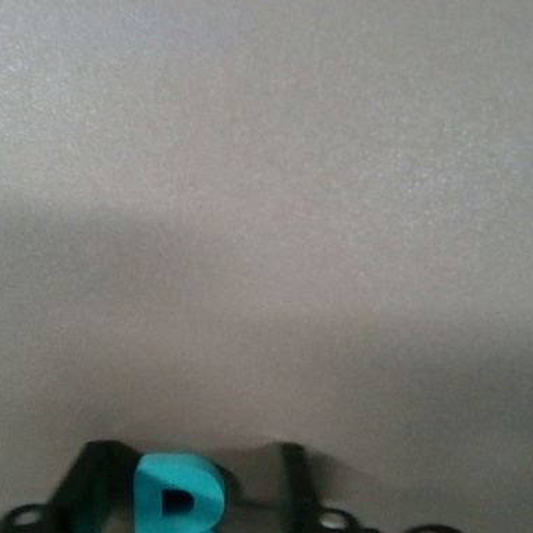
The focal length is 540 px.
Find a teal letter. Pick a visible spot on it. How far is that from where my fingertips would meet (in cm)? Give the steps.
Where the fingertips would meet: pixel (194, 488), depth ≈ 16.4 cm
Teal letter: pixel (185, 480), depth ≈ 14.4 cm
Ahead = object depth − fingertip depth = 14.4 − 16.4 = -2.0 cm
Right of the fingertips ≈ -0.1 cm
Down from the fingertips ≈ -0.9 cm
Distance = √(ahead² + right² + down²) = √((-2.0)² + (-0.1)² + (-0.9)²) = 2.2 cm
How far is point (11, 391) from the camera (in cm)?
15.1
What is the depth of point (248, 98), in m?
0.140
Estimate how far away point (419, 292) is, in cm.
14.6
